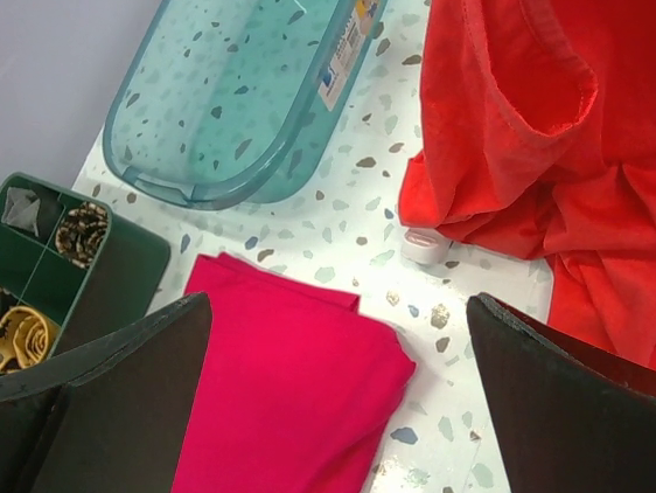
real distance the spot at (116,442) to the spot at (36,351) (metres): 0.47
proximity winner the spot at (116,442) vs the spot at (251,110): spot at (116,442)
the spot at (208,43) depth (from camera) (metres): 0.59
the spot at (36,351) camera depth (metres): 0.47
